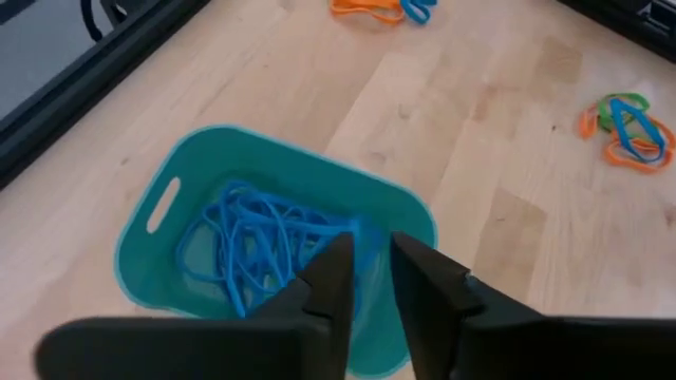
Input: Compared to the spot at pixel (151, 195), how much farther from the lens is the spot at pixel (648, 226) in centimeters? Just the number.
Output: 13.0
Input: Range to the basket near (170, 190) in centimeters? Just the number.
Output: 20.0
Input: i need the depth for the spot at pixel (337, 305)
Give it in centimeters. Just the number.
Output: 6.3
